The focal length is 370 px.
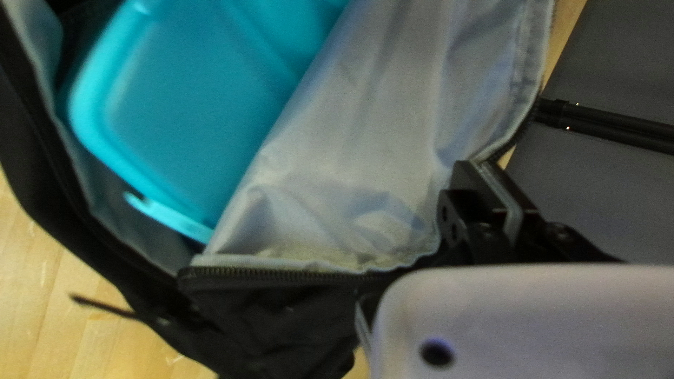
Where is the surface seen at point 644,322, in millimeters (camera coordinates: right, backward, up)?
(61, -71, -27)

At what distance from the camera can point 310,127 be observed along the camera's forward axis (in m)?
0.163

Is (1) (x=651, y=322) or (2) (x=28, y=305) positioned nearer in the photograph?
(1) (x=651, y=322)

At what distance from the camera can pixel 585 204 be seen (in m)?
0.619

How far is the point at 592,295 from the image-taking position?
0.081m

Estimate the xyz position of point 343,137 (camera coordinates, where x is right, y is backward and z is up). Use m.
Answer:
(0.006, -0.165, 0.021)

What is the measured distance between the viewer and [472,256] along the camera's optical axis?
110mm

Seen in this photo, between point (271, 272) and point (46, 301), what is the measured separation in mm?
233

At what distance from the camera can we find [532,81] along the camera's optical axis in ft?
0.519

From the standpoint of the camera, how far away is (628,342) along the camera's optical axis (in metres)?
0.066

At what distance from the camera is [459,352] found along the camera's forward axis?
69 mm

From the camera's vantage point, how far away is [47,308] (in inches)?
10.71

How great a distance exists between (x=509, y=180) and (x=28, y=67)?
18.7 cm

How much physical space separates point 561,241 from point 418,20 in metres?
0.117

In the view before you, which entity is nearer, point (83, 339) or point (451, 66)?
point (451, 66)

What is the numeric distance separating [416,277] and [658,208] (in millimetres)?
660

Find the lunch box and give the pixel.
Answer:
(182, 119)

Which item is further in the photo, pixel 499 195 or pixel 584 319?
pixel 499 195
